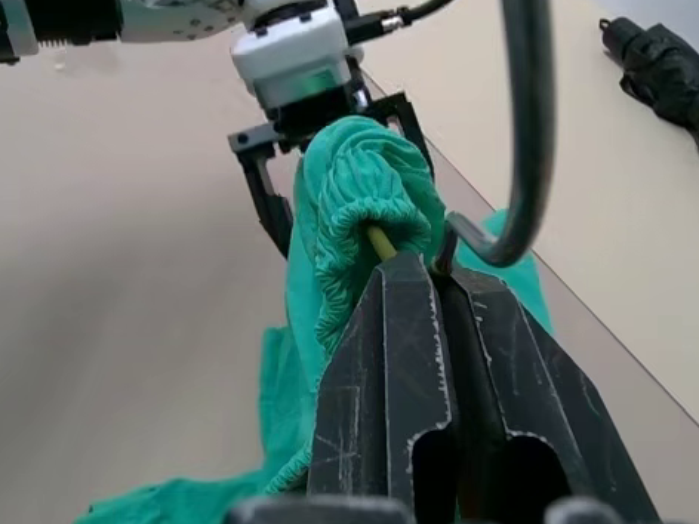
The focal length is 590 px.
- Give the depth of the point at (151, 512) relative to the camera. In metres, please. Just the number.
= 0.272
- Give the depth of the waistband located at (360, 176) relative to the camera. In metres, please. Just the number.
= 0.125
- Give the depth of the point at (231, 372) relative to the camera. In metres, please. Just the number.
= 0.336
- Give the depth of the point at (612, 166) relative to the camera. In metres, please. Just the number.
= 0.514
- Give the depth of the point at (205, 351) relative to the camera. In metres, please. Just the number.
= 0.344
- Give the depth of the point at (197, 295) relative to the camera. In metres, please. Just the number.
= 0.373
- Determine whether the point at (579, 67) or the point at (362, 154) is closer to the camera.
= point at (362, 154)
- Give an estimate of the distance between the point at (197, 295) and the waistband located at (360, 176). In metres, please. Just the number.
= 0.268
